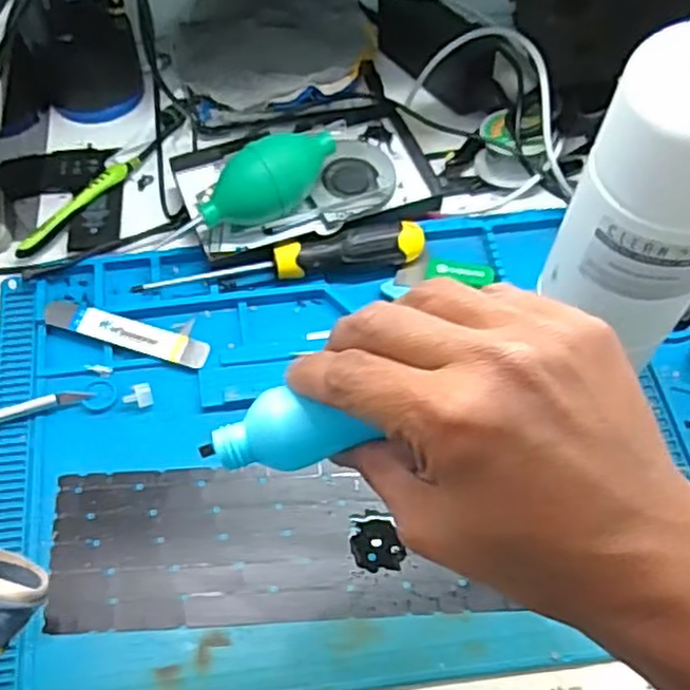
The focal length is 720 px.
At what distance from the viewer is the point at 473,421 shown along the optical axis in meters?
0.212

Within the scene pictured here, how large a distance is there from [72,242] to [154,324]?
0.347 ft

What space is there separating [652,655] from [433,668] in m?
0.173

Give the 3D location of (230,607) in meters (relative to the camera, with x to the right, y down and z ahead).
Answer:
(-0.065, 0.149, 0.385)

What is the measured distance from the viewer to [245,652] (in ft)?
1.212

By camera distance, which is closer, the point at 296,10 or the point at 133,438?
the point at 133,438

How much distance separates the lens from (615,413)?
9.05 inches

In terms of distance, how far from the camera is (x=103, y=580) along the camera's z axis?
387 mm

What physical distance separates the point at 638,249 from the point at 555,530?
19.0 cm

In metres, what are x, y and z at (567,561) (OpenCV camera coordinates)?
(0.068, 0.067, 0.218)

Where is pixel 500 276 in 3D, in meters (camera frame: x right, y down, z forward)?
(0.107, -0.043, 0.531)

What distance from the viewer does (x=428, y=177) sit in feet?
1.860

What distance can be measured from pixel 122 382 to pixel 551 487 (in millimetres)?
326

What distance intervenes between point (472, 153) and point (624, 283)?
0.839ft

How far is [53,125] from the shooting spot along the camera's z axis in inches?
24.26

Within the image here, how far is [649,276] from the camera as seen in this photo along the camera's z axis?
1.222 ft

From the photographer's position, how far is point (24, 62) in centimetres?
60.1

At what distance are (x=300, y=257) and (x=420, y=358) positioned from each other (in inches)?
11.36

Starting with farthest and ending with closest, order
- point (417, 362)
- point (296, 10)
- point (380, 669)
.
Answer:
point (296, 10) → point (380, 669) → point (417, 362)

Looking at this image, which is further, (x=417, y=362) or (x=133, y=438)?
(x=133, y=438)

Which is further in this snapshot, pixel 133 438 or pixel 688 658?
pixel 133 438

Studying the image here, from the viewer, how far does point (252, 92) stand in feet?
2.052

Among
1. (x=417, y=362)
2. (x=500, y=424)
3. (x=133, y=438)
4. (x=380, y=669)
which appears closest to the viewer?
(x=500, y=424)
